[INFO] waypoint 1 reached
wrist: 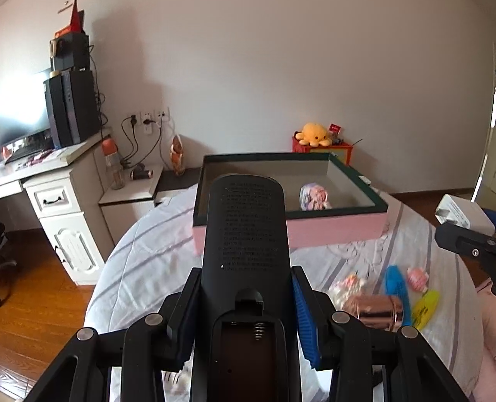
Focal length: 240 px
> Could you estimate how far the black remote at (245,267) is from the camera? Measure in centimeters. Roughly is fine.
10 cm.
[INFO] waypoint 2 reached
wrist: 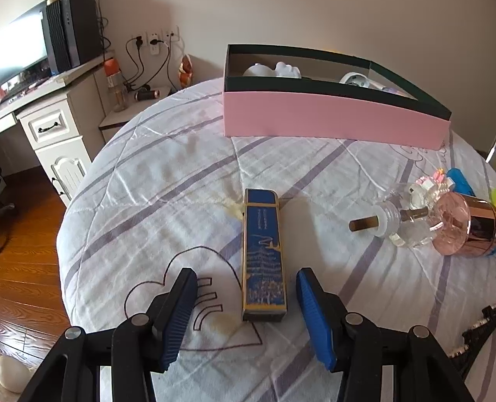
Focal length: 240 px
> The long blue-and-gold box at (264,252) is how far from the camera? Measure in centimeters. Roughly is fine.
12 cm.
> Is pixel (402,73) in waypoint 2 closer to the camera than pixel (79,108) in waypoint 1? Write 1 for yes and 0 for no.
0
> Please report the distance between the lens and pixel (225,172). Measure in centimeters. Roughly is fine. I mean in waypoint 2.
18 cm.
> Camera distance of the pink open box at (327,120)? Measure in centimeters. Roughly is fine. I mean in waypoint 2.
22 cm.
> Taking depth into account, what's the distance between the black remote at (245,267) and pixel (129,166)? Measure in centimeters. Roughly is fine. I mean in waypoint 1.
144 cm.
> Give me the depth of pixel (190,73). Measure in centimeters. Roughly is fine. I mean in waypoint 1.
117 cm.
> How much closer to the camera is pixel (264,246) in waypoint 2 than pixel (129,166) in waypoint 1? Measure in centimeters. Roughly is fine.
120 cm.
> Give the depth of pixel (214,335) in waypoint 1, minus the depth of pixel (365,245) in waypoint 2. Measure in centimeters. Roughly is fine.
-6 cm.
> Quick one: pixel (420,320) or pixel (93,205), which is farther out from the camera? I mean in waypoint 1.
Pixel (93,205).
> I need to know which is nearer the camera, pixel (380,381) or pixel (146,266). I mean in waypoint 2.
Pixel (380,381).
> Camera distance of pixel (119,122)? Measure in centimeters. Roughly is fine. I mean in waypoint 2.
90 cm.
